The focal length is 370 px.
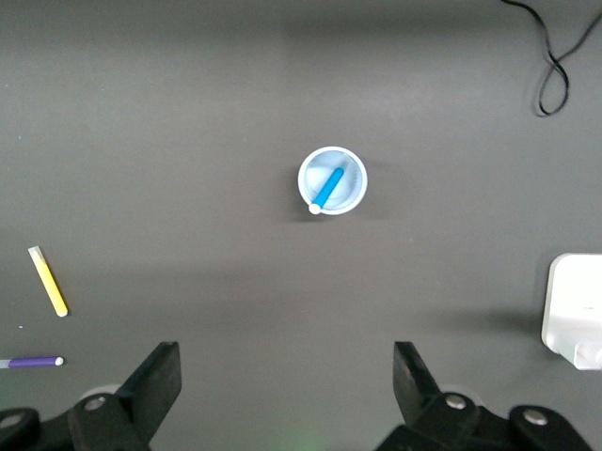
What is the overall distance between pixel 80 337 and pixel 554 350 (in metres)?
0.827

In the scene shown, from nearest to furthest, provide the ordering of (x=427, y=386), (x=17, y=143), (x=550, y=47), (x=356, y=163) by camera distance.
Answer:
1. (x=427, y=386)
2. (x=356, y=163)
3. (x=550, y=47)
4. (x=17, y=143)

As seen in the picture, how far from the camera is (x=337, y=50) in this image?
1.781ft

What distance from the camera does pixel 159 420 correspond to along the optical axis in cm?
12.9

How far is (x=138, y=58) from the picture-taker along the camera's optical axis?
0.562 m

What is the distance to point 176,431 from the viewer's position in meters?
0.690

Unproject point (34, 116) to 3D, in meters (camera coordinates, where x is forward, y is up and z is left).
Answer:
(0.589, 0.181, 0.440)

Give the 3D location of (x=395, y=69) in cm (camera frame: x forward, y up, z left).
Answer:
(54.3, 23.7, -13.8)

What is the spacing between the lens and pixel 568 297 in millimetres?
586

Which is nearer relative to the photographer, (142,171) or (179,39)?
(179,39)

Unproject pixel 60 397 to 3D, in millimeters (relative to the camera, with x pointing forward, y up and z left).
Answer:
(691, -328, 466)

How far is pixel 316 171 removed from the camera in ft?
1.848

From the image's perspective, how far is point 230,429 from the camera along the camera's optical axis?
682 mm

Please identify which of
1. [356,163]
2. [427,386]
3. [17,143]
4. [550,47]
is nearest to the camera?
[427,386]

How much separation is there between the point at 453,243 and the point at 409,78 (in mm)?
269

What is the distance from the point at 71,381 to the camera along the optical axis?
0.682 metres

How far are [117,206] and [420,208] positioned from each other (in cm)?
50.2

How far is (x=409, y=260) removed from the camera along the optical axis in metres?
0.599

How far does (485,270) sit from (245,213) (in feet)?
1.327

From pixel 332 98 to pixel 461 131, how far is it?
0.204 meters

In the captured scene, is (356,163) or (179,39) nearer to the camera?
(356,163)

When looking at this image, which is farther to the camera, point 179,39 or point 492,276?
point 492,276

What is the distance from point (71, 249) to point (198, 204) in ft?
0.806
